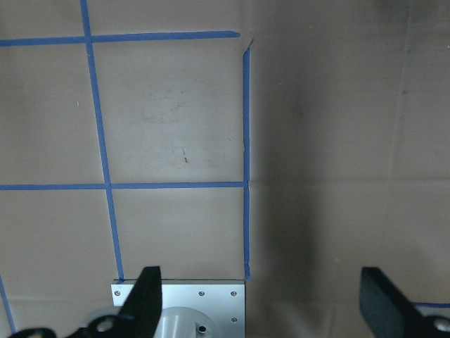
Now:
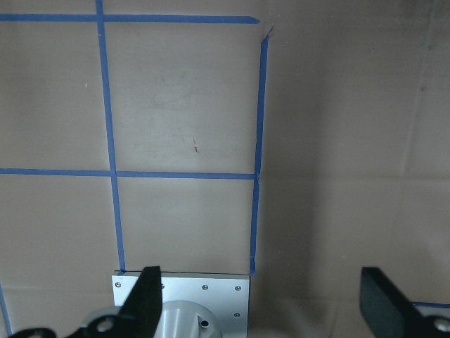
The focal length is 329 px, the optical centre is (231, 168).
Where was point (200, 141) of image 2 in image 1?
[190, 152]
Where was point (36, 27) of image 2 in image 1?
[28, 51]
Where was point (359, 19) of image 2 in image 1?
[337, 27]
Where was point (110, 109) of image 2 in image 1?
[102, 125]
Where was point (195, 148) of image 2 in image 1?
[184, 158]
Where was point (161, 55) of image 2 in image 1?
[147, 71]
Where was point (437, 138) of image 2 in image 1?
[422, 139]
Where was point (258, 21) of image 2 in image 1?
[239, 34]
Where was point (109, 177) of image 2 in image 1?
[104, 190]
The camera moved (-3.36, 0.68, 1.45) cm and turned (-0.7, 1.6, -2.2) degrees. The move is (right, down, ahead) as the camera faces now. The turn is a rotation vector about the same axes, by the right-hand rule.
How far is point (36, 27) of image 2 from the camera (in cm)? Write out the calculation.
Match in image 1: (28, 51)
Lens distortion: small
Corrected for the turn = (28, 51) rotated by (0.7, -1.6, 2.2) degrees = (19, 36)
Parallax in x = 19 − 36 = -17 px
Pixels from centre = 19 − 231 = -212 px
Depth = (focal length × move right − pixels from centre × move ahead) / parallax = (329 × (-3.36) − (-212) × 1.45) / (-17) = (-1105.44 − (-307.4)) / (-17) = -798.04 / (-17) = 46.9 cm
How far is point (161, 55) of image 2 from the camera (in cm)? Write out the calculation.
Match in image 1: (147, 71)
Lens distortion: small
Corrected for the turn = (147, 71) rotated by (0.7, -1.6, 2.2) degrees = (141, 63)
Parallax in x = 141 − 161 = -20 px
Pixels from centre = 141 − 231 = -90 px
Depth = (focal length × move right − pixels from centre × move ahead) / parallax = (329 × (-3.36) − (-90) × 1.45) / (-20) = (-1105.44 − (-130.5)) / (-20) = -974.94 / (-20) = 48.7 cm
